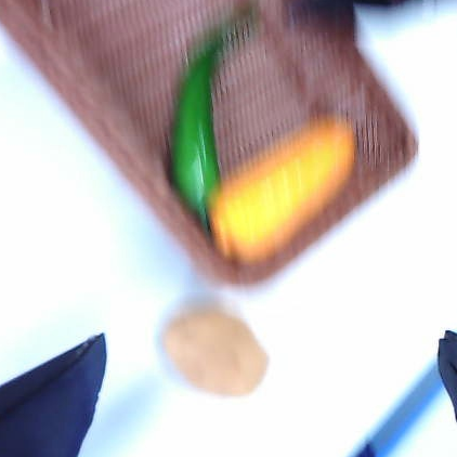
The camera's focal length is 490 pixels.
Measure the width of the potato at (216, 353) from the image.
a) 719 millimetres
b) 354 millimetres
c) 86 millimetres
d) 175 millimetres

c) 86 millimetres

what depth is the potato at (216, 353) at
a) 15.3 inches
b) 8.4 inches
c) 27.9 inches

a) 15.3 inches

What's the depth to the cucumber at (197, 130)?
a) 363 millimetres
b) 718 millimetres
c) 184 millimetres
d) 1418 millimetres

a) 363 millimetres

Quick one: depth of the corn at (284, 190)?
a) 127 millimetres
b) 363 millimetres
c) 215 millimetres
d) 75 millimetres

b) 363 millimetres

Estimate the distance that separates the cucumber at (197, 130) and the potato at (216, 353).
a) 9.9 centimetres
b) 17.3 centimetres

b) 17.3 centimetres

